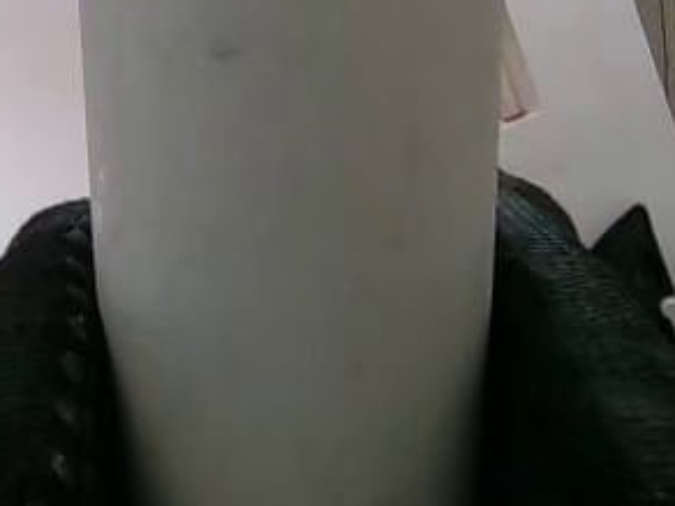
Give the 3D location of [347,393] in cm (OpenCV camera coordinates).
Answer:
(0.1, 1.0, 6.6)

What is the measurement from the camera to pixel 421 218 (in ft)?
0.212

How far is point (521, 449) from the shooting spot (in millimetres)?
71

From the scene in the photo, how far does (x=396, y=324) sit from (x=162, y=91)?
0.89 inches

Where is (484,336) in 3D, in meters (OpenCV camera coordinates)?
(0.011, 0.006, 0.073)

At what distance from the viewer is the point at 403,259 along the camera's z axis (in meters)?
0.064

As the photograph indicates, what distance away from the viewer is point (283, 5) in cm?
5.8

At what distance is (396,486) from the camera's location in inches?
2.75

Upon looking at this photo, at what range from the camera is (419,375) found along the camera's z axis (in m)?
0.068

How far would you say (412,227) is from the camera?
0.211ft

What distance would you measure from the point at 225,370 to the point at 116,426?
1.1cm

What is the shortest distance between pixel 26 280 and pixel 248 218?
0.066ft

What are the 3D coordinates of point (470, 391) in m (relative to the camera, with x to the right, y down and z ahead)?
(0.010, 0.010, 0.073)

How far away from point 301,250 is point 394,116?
11mm

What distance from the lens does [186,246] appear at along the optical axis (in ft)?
0.207

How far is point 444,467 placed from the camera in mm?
73
